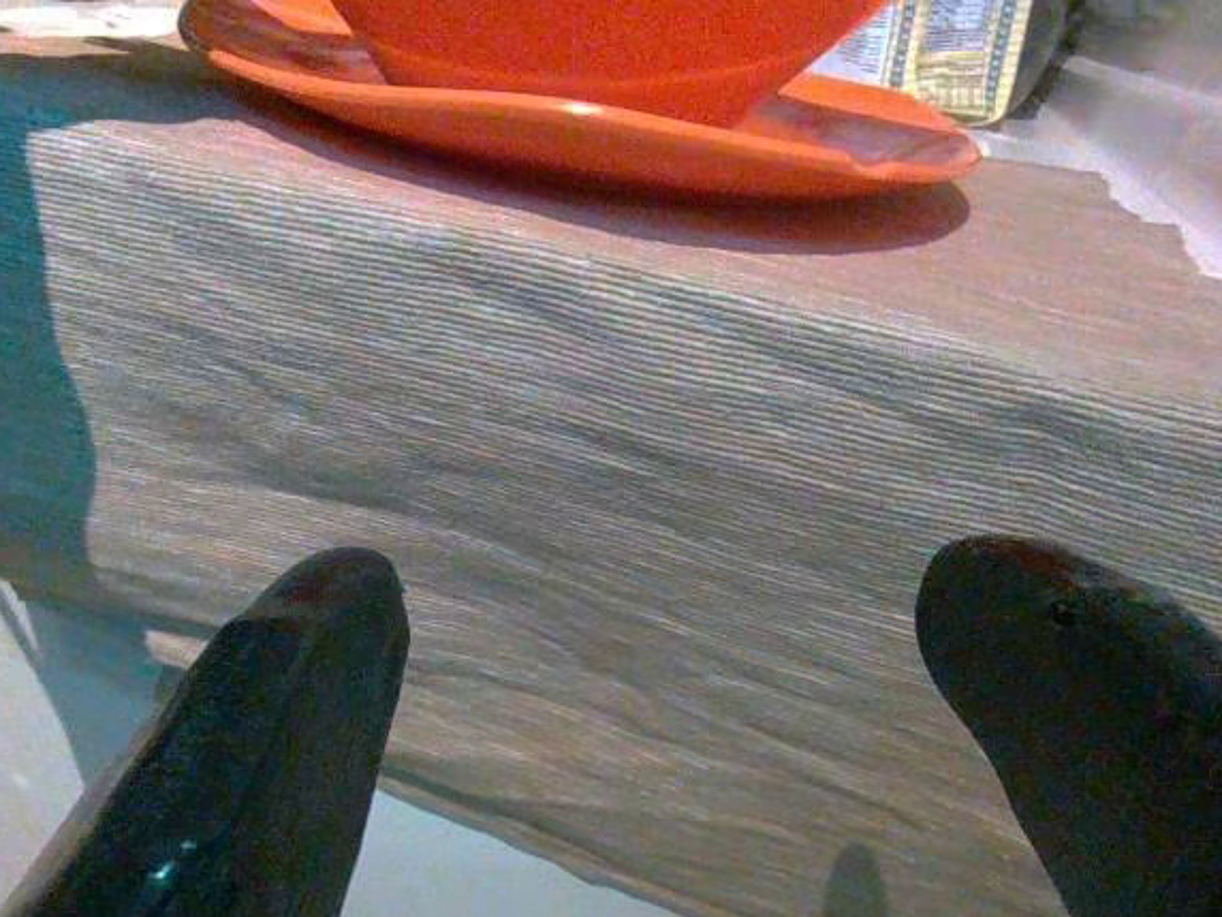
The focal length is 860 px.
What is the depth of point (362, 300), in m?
0.168
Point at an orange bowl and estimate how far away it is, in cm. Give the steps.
Position in the image: (676, 58)
Endpoints: (377, 61), (812, 61)
Span in pixels = 812 - 377 = 435 px
True span: about 10.3 cm
Depth = focal length * true span / span in pixels = 860 * 10.3 / 435 = 20.4 cm
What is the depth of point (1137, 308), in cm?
16.9
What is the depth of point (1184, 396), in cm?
13.4
